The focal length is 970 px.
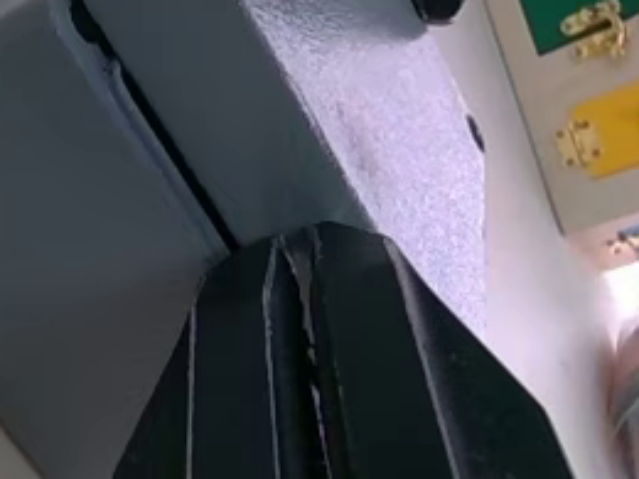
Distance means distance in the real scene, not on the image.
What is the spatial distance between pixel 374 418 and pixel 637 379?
0.434 m

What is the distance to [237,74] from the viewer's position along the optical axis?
9.8cm

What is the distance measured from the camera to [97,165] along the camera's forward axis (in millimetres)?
103

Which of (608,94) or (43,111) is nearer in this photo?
(43,111)

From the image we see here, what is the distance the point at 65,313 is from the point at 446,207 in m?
0.054

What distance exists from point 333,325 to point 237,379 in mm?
10

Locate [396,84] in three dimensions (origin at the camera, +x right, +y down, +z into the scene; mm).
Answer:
(11, -22, 139)

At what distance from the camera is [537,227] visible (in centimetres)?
49.2

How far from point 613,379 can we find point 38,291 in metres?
0.466

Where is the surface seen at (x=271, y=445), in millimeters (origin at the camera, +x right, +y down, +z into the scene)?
(-3, 14, 67)

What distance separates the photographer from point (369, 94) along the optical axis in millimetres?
121

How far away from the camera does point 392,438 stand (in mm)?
67

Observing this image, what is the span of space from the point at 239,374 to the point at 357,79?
54mm

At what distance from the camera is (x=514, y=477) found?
0.066 metres

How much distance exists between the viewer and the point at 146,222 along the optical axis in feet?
0.342

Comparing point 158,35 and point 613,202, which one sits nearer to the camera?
point 158,35

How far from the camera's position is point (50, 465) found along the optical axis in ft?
0.396

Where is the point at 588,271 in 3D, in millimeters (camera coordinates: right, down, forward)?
(147, 17, 567)

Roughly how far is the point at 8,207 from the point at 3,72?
1.6 cm

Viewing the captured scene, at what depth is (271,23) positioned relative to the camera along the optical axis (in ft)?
0.327
